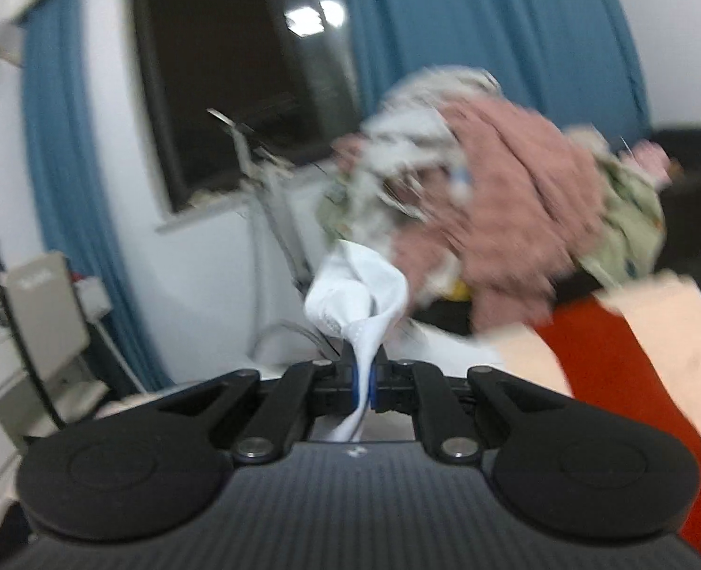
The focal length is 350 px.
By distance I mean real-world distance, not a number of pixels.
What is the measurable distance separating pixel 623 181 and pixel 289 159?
1315 mm

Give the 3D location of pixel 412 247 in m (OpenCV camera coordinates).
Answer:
(0.165, -0.098, 0.921)

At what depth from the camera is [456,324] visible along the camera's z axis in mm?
843

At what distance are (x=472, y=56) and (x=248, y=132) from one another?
3.132 feet

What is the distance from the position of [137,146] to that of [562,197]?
172.5 centimetres

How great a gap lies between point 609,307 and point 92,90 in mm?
2119

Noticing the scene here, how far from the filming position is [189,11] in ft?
3.94

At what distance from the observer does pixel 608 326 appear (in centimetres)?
28.8

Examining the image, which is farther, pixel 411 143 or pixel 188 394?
pixel 411 143

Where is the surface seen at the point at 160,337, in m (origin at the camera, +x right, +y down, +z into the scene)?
(-0.992, 0.286, 1.625)

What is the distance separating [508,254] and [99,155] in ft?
5.99

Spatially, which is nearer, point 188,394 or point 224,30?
point 188,394

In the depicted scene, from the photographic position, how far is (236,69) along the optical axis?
1.33 metres

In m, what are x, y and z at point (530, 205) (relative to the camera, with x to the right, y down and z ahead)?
(0.432, -0.187, 0.748)

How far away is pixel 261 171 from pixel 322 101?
1.840 feet

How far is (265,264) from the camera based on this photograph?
135.0 cm

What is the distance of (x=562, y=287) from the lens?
0.80 m

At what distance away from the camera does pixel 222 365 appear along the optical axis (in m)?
1.67

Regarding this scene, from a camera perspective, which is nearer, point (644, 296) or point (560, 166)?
point (644, 296)

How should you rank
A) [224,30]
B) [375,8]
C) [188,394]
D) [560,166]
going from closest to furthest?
[188,394]
[560,166]
[375,8]
[224,30]

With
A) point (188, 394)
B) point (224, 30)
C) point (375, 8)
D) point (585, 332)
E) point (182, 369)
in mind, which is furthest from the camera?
point (182, 369)

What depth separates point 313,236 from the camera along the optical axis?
1336 millimetres

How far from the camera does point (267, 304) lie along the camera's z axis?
4.673 feet
